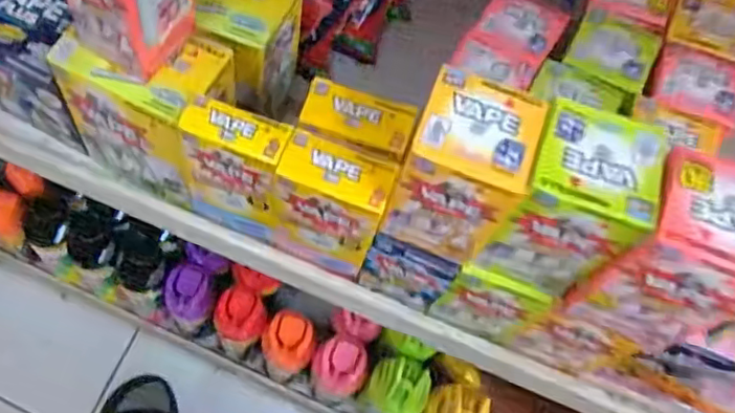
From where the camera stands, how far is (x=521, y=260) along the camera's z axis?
351mm

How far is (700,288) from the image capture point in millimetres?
307

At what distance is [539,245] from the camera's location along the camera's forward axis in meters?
0.335

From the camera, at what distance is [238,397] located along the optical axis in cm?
86.1

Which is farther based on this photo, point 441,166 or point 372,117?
point 372,117

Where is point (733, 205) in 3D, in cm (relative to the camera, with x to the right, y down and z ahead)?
(14.5, -0.1, 29.9)

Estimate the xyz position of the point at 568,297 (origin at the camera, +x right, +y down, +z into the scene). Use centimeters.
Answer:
(10.0, 4.6, 36.5)

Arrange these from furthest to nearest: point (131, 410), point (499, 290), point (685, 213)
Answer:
point (131, 410), point (499, 290), point (685, 213)

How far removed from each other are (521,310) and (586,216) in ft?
0.370

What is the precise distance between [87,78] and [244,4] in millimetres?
107

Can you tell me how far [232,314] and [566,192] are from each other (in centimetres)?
52.2

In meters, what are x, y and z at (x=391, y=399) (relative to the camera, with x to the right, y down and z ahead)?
(0.019, 0.207, 0.723)

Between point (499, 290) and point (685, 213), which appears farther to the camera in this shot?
point (499, 290)

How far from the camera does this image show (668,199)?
0.970ft

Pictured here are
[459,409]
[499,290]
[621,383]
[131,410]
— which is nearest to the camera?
[499,290]

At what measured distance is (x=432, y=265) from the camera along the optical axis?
38.3 cm

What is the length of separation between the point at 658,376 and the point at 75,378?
3.915ft

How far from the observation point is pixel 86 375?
1.313m

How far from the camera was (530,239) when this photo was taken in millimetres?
332

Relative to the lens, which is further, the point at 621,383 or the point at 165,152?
the point at 621,383

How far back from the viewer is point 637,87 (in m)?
0.445

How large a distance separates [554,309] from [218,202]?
20.8 cm

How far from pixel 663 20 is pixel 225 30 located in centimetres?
29.0
